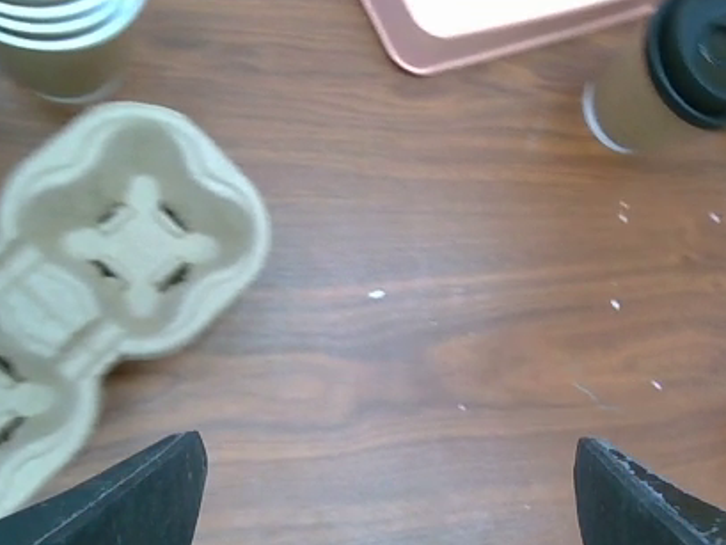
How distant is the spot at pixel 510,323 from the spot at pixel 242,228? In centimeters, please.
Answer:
19.1 cm.
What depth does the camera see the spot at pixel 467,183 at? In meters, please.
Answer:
0.458 m.
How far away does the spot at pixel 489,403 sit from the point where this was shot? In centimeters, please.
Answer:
43.4 cm.
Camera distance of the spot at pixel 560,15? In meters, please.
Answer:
0.461 m.
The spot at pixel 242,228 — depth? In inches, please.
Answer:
13.8 in.
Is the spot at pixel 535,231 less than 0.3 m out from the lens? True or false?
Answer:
False.
